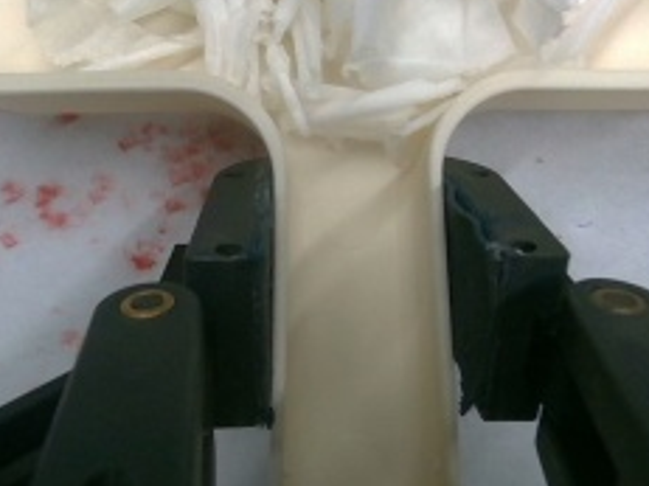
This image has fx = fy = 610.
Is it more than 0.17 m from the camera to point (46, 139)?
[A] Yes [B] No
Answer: [B] No
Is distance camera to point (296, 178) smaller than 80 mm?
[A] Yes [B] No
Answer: [B] No
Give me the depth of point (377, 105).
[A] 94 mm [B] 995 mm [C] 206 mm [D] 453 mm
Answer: [A] 94 mm
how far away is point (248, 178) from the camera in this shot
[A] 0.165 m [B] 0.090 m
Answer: [B] 0.090 m
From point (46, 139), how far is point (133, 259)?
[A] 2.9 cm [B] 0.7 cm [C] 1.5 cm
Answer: [A] 2.9 cm
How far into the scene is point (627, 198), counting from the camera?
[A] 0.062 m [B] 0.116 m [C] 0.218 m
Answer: [B] 0.116 m
